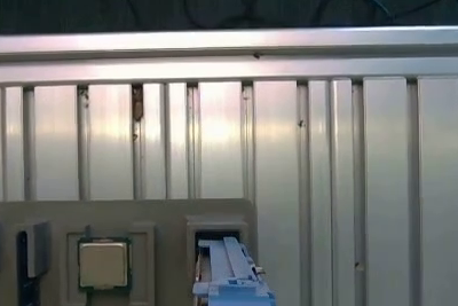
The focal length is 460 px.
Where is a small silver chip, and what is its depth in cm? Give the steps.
Pixel: (102, 259)
Endpoints: (79, 264), (127, 264)
Size in the image = 127 - 79 = 48 px
Physical size: about 3.3 cm
Distance from the camera = focal length * physical size / size in the image = 460 * 3.3 / 48 = 31.6 cm
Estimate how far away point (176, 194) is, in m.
0.328
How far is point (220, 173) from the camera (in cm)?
32.9
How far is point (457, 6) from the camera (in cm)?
116.1
